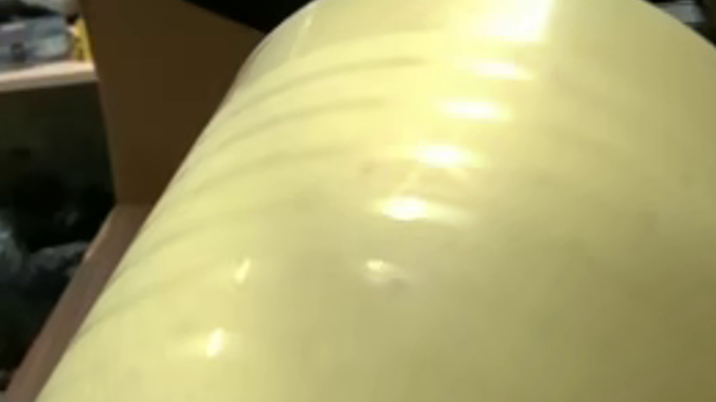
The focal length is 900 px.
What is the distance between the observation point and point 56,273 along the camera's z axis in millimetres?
1754

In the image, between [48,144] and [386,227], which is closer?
[386,227]

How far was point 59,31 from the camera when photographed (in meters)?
1.627

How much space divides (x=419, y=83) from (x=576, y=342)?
29mm

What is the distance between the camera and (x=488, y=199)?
2.68 inches

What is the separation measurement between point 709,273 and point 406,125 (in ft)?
0.091

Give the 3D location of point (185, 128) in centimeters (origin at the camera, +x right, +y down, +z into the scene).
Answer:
(-17.3, -7.4, 92.6)

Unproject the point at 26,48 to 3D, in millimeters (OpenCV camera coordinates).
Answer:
(-587, -271, 1639)

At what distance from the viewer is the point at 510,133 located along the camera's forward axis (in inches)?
2.92

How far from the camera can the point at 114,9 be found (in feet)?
2.908

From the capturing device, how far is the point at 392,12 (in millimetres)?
93

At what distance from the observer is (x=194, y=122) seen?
3.025ft

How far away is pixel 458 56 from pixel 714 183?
0.085ft

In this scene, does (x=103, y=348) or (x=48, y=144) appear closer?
(x=103, y=348)

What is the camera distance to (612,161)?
0.074 m

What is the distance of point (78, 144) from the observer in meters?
1.861

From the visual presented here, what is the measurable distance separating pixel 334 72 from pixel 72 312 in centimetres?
72.5

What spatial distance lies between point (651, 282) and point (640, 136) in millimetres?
16

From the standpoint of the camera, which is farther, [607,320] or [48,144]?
[48,144]

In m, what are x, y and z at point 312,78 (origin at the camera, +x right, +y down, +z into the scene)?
(-0.004, -0.012, 0.089)

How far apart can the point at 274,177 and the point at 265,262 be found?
0.43 inches
